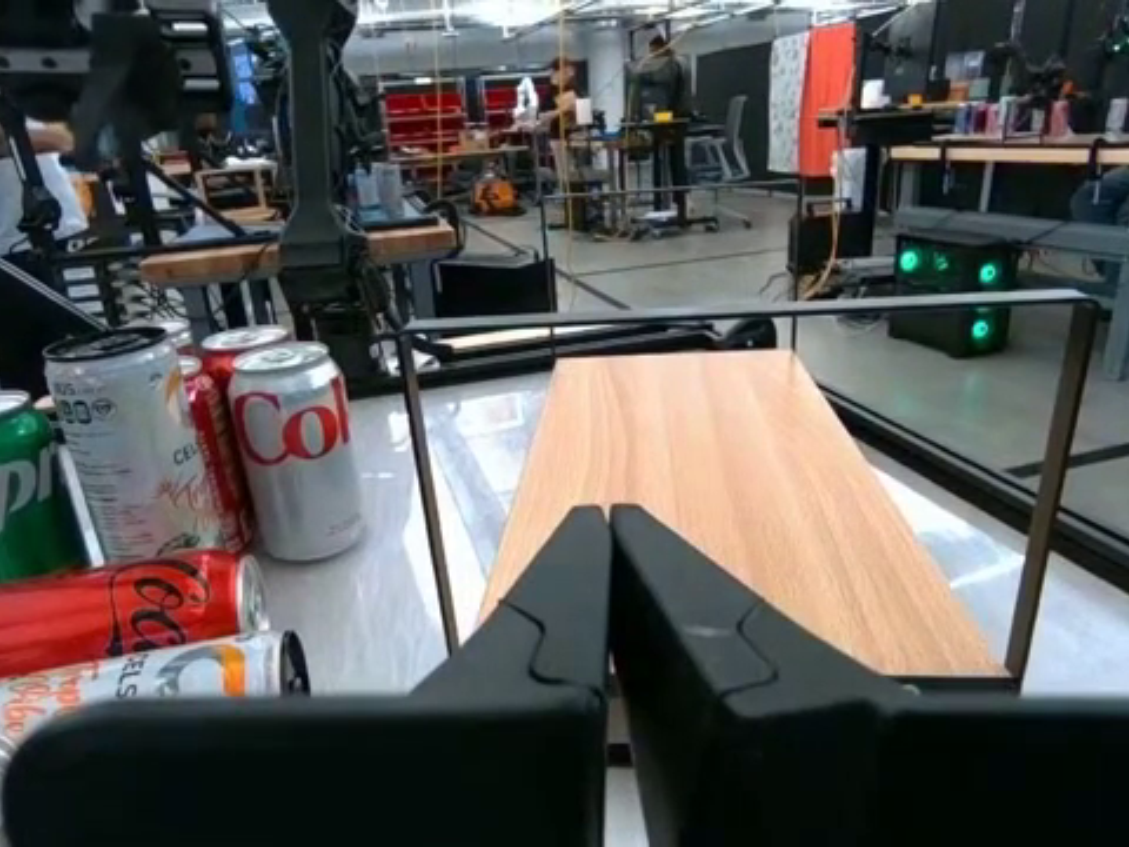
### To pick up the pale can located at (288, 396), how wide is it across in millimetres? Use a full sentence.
A grasp on the pale can located at (288, 396) requires a jaw opening of about 61 millimeters.

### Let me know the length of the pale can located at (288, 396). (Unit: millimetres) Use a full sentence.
Taking its longest dimension, the pale can located at (288, 396) measures about 129 millimeters.

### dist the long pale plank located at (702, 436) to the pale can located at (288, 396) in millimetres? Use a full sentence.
The long pale plank located at (702, 436) and the pale can located at (288, 396) are 243 millimeters apart.

